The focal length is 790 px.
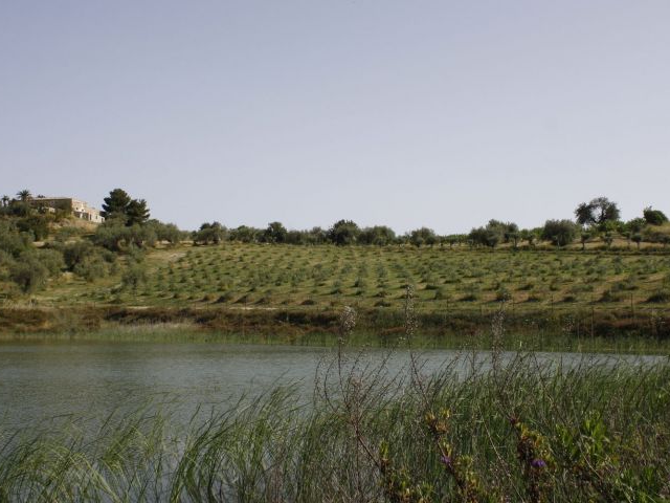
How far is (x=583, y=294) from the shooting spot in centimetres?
4428

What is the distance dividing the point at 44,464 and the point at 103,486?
3.26 feet

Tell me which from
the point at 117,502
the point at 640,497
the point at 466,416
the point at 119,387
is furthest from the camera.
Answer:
the point at 119,387

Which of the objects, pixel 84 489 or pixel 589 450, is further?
pixel 84 489

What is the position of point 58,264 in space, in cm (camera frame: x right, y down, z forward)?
(-2325, 110, 6630)

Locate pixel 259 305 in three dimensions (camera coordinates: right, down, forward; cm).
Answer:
(-462, 328, 4824)

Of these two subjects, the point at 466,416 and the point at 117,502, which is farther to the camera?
the point at 466,416

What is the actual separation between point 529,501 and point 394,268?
6043 centimetres

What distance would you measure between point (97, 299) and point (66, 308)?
22.5 ft

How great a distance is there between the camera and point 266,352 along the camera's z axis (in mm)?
31551

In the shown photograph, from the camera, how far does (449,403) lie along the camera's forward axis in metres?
9.82

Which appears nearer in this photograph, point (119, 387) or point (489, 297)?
point (119, 387)

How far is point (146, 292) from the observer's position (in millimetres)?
56339

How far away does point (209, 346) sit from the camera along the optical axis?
35284 mm

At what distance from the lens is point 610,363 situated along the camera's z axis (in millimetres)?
20500

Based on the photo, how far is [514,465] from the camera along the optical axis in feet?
23.4

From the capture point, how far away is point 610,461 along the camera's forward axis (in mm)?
4649

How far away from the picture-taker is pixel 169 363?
2714 cm

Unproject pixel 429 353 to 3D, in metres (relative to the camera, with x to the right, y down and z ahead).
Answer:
(2.98, 3.21, 25.07)

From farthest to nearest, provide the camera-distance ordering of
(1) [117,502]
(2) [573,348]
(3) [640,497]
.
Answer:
(2) [573,348], (1) [117,502], (3) [640,497]

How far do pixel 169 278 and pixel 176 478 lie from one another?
5560cm

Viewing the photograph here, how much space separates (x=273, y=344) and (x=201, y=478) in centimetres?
2805

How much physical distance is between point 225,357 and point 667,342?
16477 mm
